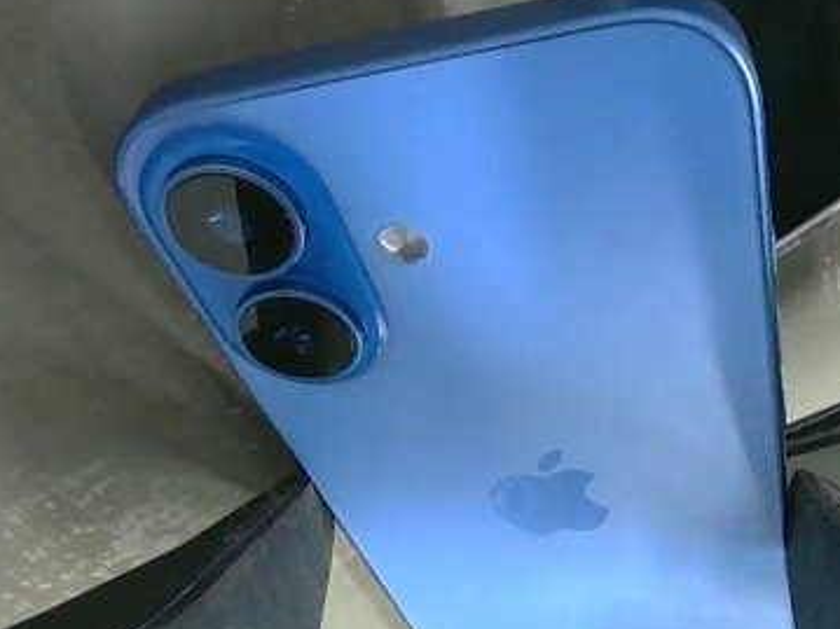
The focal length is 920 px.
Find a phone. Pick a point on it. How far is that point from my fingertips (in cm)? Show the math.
Where the fingertips would meet: pixel (556, 498), depth: about 14.9 cm
Phone: pixel (562, 356), depth: about 11.7 cm
Forward = object depth - fingertip depth = 11.7 - 14.9 = -3.2 cm
Right of the fingertips: about 0.1 cm
Down from the fingertips: about -2.2 cm
Total distance = sqrt(forward^2 + right^2 + down^2) = sqrt((-3.2)^2 + 0.1^2 + (-2.2)^2) = 3.9 cm
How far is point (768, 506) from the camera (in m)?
0.140
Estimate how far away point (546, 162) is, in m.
0.097
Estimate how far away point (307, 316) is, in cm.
10.9
